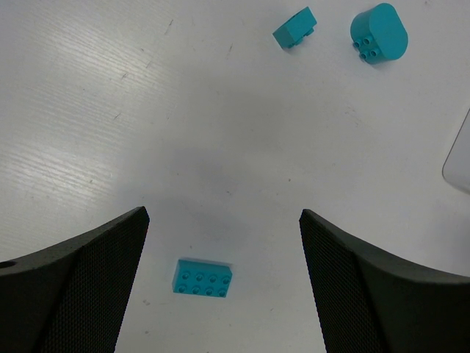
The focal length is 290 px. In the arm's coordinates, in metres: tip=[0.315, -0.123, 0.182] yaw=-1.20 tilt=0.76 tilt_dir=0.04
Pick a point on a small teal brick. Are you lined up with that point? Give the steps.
Small teal brick: at (196, 279)
Where the gripper would land if lowered vertically: (184, 168)
Offset right in the picture ≈ 0.009 m
Offset up in the picture ≈ -0.121 m
Picture right, in the arm's axes = (cos(yaw), sin(yaw)) = (cos(-1.20), sin(-1.20)) = (0.362, -0.932)
Picture up, in the arm's axes = (-sin(yaw), cos(yaw)) = (0.932, 0.362)
Move = offset right * picture right + offset up * picture up = 0.009 * (0.362, -0.932) + (-0.121) * (0.932, 0.362) = (-0.110, -0.052) m
Target = tip + move = (0.315, -0.123) + (-0.110, -0.052) = (0.205, -0.175) m
Distance to move = sqrt((-0.110)^2 + (-0.052)^2) = 0.122 m
Lined up (within 0.02 m)? 0.122 >= 0.02, so no
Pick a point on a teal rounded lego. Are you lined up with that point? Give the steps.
Teal rounded lego: at (379, 34)
Where the gripper would land if lowered vertically: (184, 168)
Offset right in the picture ≈ 0.207 m
Offset up in the picture ≈ 0.143 m
Picture right, in the arm's axes = (cos(yaw), sin(yaw)) = (cos(-1.20), sin(-1.20)) = (0.362, -0.932)
Picture up, in the arm's axes = (-sin(yaw), cos(yaw)) = (0.932, 0.362)
Move = offset right * picture right + offset up * picture up = 0.207 * (0.362, -0.932) + 0.143 * (0.932, 0.362) = (0.208, -0.141) m
Target = tip + move = (0.315, -0.123) + (0.208, -0.141) = (0.523, -0.264) m
Distance to move = sqrt(0.208^2 + (-0.141)^2) = 0.251 m
Lined up (within 0.02 m)? 0.251 >= 0.02, so no
